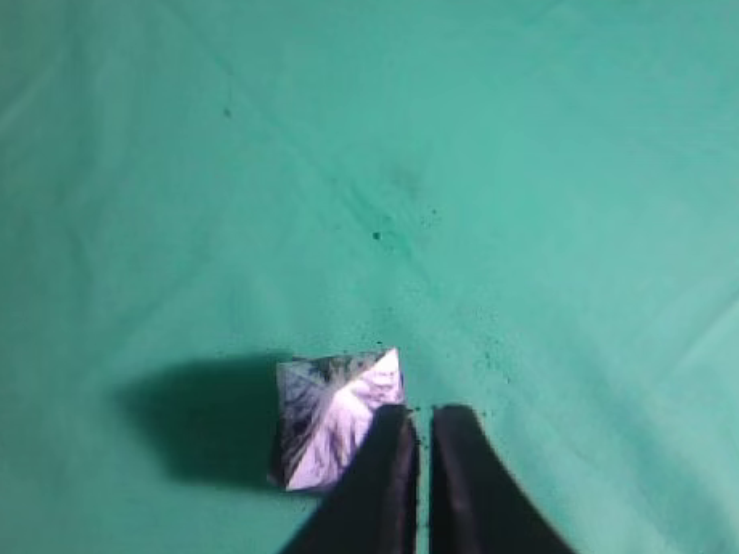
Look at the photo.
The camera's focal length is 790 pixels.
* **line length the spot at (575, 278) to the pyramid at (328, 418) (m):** 0.19
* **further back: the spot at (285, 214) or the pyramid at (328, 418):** spot at (285, 214)
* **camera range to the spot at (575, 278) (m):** 0.48
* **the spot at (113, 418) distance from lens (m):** 0.46
